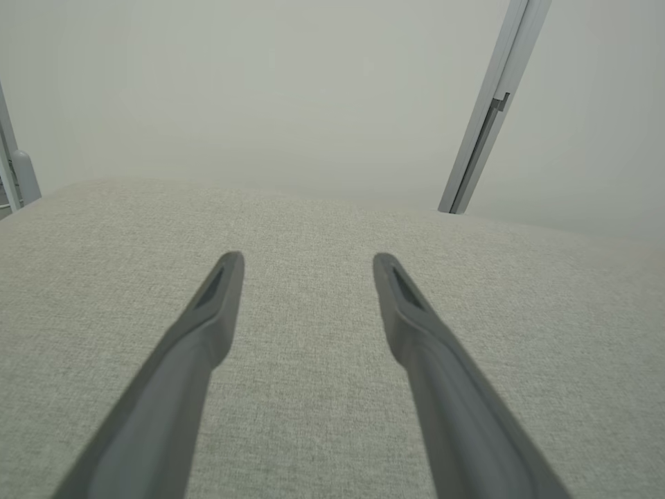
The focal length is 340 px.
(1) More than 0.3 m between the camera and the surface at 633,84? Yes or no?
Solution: Yes.
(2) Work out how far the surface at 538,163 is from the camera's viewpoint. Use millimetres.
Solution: ~727 mm.
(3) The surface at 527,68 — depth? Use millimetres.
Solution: ~627 mm.
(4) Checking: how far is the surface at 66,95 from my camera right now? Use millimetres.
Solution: ~670 mm.
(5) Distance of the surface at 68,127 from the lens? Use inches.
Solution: ~27.9 in.
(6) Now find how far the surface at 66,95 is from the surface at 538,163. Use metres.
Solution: ~1.013 m.
